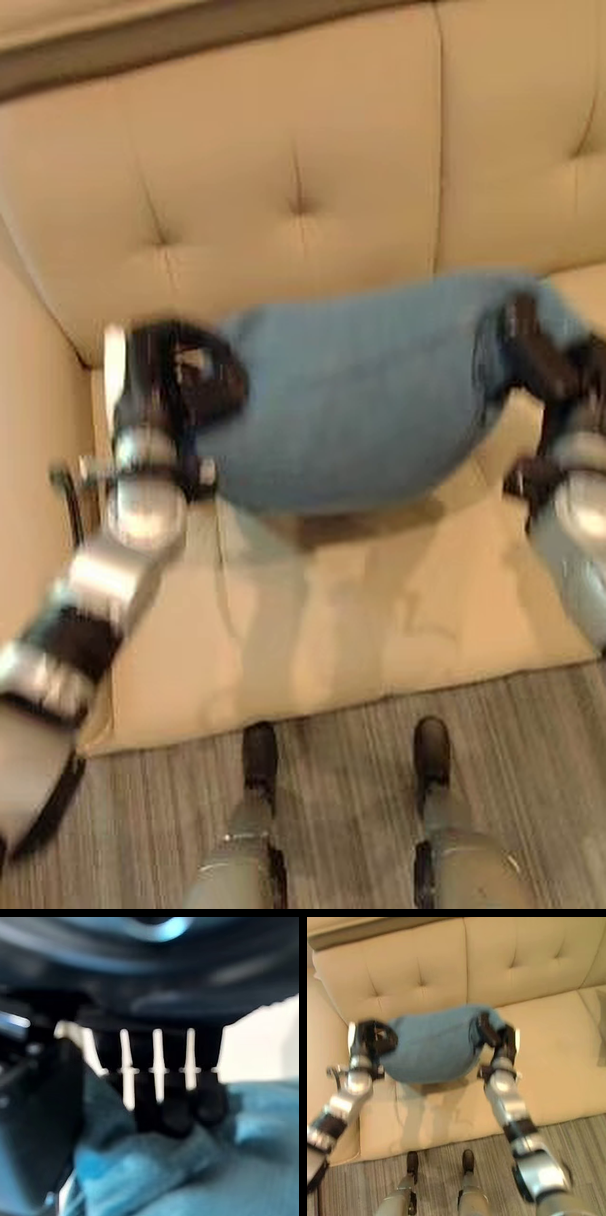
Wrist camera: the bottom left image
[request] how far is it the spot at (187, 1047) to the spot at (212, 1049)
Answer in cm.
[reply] Approximately 1.6 cm.
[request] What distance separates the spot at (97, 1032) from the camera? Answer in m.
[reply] The depth is 0.113 m.
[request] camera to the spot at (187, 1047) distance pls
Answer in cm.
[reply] It's about 11.3 cm away.
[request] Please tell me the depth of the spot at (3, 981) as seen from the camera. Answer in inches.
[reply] That's 2.3 in.
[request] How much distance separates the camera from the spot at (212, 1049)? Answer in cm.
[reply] Depth: 11.9 cm.
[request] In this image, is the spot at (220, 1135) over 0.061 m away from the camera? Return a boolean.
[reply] true
